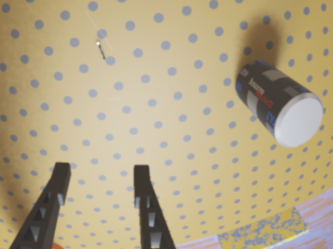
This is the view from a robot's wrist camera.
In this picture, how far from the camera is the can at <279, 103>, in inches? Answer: 9.4 in
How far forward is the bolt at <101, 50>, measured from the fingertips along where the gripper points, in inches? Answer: 8.5 in
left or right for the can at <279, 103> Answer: Right
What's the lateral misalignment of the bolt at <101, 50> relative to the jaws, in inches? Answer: Left 0.7 in
